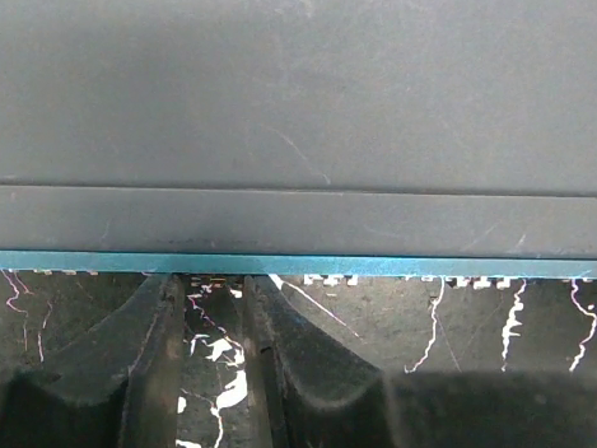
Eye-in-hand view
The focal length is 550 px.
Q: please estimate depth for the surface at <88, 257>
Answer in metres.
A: ~0.123 m
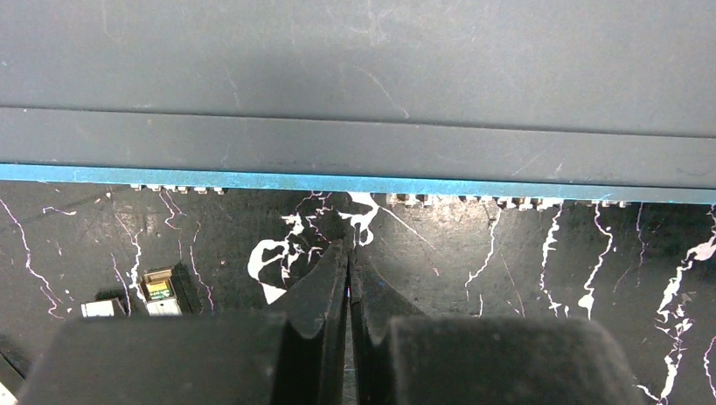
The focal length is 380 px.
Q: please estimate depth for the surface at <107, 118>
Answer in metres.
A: ~0.103 m
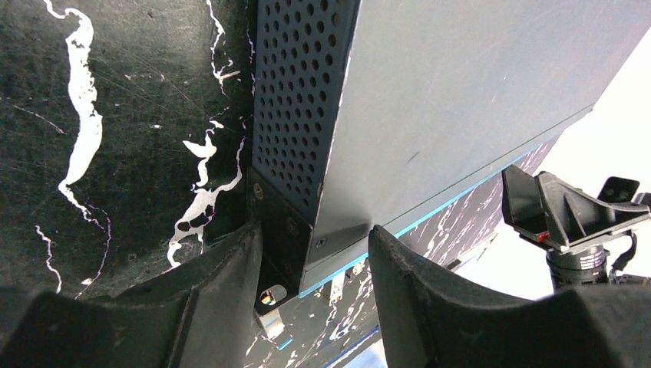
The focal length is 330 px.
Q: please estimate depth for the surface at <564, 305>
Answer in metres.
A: ~0.035 m
